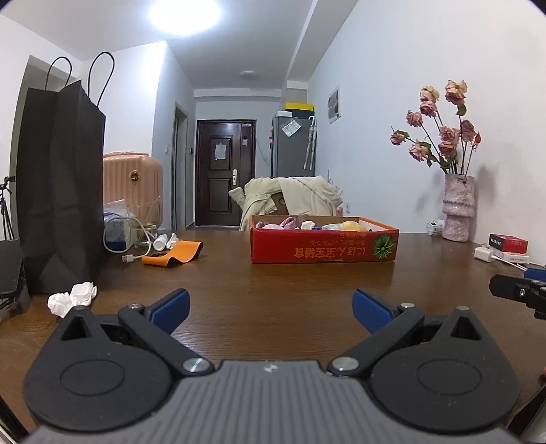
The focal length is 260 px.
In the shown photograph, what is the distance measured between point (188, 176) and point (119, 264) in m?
4.358

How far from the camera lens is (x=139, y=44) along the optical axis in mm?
2263

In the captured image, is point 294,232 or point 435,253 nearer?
point 294,232

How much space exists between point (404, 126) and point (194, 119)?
4.259 metres

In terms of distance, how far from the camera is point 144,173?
61.3 centimetres

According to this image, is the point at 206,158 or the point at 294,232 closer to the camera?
the point at 294,232

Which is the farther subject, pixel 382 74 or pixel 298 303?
pixel 382 74

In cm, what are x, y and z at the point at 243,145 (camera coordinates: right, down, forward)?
(-56.8, -160.4, 476.8)

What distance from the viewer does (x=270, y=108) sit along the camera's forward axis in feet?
15.173

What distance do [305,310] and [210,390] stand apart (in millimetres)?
284

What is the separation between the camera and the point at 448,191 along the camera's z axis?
2.475ft

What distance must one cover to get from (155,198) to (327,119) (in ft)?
7.990

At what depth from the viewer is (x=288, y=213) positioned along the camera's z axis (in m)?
1.367

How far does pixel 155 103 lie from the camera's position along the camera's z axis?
2.474m

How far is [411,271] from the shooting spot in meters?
0.458

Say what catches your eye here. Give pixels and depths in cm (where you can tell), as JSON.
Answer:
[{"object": "orange band", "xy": [174, 254]}, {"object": "black paper bag", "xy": [60, 191], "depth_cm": 27.6}, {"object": "brown table", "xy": [273, 290], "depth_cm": 38.1}, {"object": "red cardboard box", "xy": [324, 248], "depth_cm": 50.9}]

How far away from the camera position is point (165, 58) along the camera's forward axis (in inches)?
97.04

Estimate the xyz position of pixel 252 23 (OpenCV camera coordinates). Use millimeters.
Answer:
(-222, -2238, 2120)
